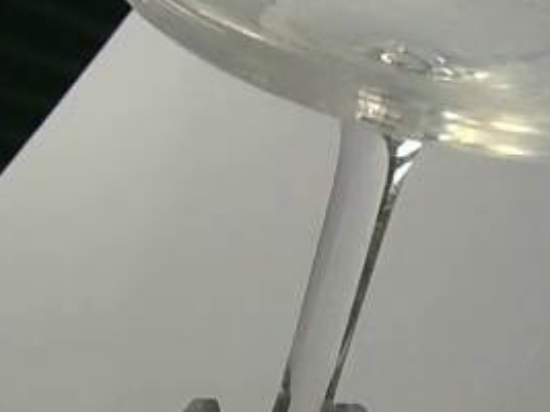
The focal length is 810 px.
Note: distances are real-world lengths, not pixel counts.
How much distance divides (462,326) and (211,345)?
0.209 meters

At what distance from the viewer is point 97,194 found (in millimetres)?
714

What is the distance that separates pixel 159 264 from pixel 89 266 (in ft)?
0.246

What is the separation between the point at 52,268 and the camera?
2.404 feet

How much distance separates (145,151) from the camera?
69.5 cm

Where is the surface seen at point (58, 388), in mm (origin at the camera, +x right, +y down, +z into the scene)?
(-194, 164, 722)

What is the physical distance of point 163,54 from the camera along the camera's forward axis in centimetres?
69.3

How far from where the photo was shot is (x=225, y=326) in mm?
645

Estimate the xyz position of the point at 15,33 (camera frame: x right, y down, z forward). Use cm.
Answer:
(-72.3, -47.2, 237.9)

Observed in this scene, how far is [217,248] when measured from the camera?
0.653 m

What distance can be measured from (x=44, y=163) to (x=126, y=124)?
0.317ft

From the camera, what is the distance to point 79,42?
257.6 cm

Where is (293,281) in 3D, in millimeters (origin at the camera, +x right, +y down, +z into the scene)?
(14, 58, 619)

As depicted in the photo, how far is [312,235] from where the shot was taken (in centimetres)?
61.4

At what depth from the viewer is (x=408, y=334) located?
0.568 meters

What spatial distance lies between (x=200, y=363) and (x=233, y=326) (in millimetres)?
44

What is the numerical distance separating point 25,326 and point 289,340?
0.271 meters

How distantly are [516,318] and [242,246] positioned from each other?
0.221 meters
